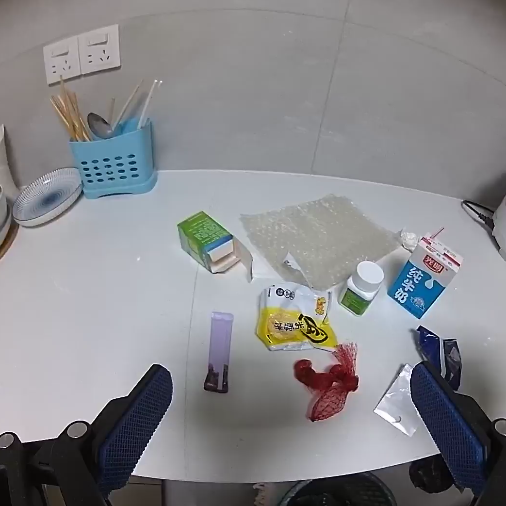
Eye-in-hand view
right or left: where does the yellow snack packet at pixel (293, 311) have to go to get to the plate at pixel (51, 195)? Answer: left
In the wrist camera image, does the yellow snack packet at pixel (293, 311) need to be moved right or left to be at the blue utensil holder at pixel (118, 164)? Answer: left
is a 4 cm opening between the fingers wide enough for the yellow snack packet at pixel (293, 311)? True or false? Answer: false
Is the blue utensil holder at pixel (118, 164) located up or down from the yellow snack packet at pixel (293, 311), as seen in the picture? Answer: up
